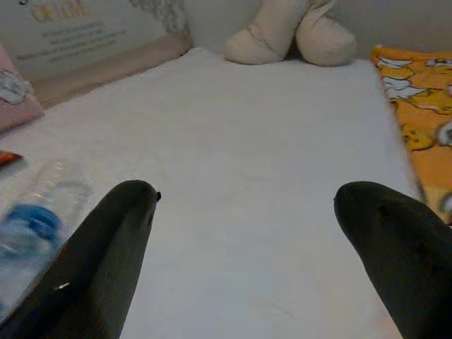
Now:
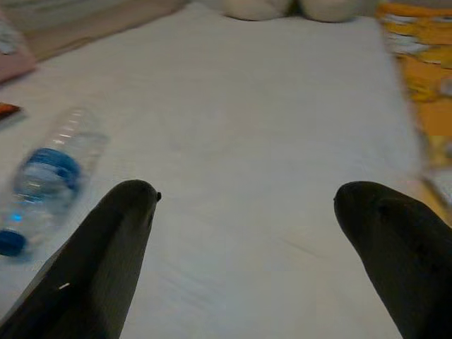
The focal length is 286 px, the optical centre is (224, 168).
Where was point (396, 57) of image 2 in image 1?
[390, 102]
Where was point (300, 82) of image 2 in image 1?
[296, 128]
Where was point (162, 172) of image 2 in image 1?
hidden
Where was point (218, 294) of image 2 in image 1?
out of view
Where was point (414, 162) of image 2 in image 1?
hidden
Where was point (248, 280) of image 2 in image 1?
out of view
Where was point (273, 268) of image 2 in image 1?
out of view
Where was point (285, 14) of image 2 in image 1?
[284, 58]
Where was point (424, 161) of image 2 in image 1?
hidden
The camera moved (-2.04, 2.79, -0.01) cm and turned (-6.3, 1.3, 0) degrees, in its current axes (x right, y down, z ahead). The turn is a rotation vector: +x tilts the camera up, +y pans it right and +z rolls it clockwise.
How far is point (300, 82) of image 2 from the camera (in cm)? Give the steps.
Same point in image 1: (296, 128)
Lens distortion: small
With the camera's turn undone = (296, 128) rotated by (6.3, -1.3, 0) degrees = (291, 96)
Shift in y = 96 - 82 = 14 px
Pixels from centre = 96 - 168 = -72 px
Depth = (focal length * move down - pixels from centre * move ahead) / shift = (286 * 2.79 - (-72) * (-0.01)) / 14 = (797.94 - 0.72) / 14 = 797.22 / 14 = 56.9 cm
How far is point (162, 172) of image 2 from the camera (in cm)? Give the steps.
Same point in image 1: hidden, so can't triangulate
Depth ≈ 36.6 cm
